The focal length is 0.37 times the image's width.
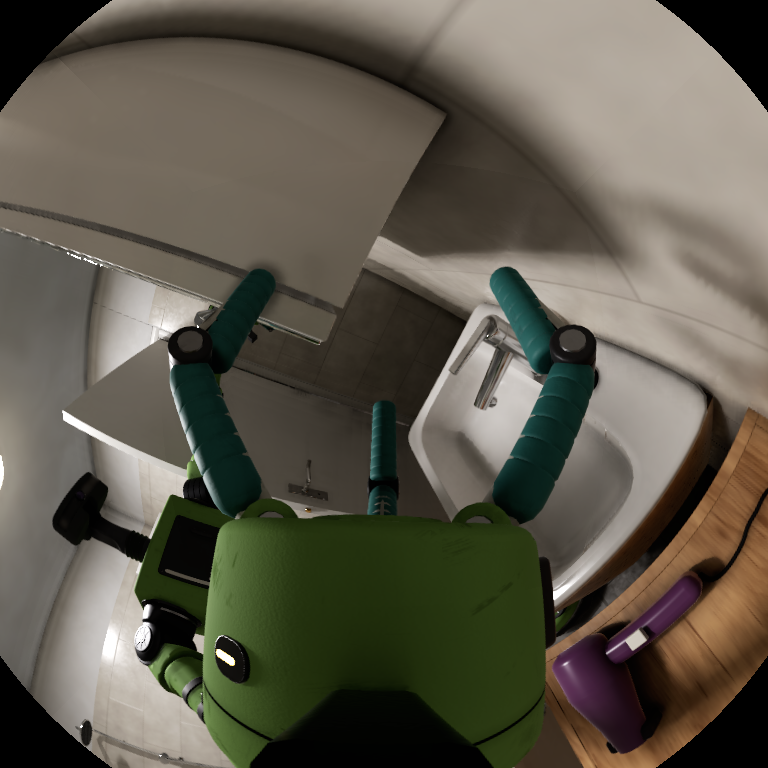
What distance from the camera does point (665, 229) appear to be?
8.2 centimetres

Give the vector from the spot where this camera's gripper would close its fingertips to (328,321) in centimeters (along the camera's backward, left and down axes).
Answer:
(-1.1, 2.8, -0.7)

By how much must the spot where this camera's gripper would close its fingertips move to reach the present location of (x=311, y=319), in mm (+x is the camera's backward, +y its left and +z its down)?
(-9, 36, -7)

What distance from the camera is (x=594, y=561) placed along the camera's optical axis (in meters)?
0.243

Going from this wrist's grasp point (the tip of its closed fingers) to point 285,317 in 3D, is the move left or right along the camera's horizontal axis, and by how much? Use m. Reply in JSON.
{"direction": "left", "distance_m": 0.049}

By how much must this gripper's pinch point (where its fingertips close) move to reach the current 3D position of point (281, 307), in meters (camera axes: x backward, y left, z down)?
(-0.003, 0.050, -0.013)

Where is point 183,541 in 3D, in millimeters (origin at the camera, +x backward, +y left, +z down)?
(-407, 402, 316)

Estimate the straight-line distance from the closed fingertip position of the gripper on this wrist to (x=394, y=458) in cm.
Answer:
6.7

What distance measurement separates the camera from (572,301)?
29.7 cm

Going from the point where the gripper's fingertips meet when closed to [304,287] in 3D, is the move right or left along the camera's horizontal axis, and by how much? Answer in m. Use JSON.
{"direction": "left", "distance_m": 0.038}

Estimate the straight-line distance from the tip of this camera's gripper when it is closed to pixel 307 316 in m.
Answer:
0.040

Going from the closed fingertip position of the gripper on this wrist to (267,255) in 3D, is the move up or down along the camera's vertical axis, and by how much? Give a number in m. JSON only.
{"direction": "up", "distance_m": 0.036}

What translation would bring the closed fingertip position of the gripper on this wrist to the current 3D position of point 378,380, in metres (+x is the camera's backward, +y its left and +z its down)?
(-1.579, 0.033, 0.004)

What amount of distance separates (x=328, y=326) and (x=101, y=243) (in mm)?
147

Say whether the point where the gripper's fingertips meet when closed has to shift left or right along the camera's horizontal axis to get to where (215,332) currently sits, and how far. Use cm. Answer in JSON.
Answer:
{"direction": "left", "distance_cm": 5.0}

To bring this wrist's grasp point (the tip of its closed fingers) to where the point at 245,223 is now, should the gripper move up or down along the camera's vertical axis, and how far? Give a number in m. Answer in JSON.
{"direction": "up", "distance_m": 0.051}

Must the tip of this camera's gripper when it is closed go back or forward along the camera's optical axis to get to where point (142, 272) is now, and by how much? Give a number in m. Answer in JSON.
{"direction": "back", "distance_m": 0.026}

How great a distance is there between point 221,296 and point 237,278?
0.040 ft

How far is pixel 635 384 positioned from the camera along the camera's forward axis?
27.9cm
